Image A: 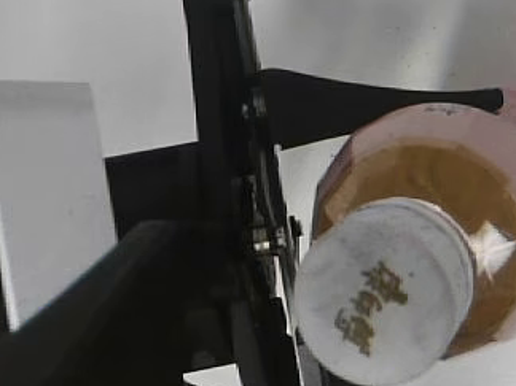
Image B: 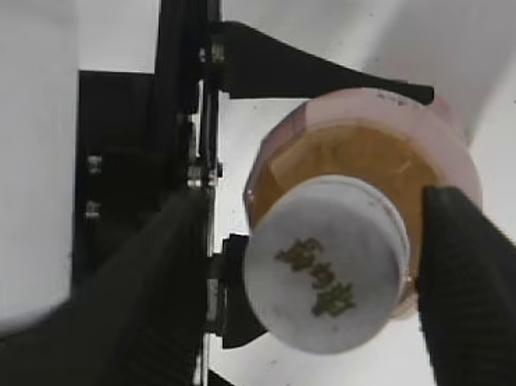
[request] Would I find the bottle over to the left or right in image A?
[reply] right
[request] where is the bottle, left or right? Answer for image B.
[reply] right
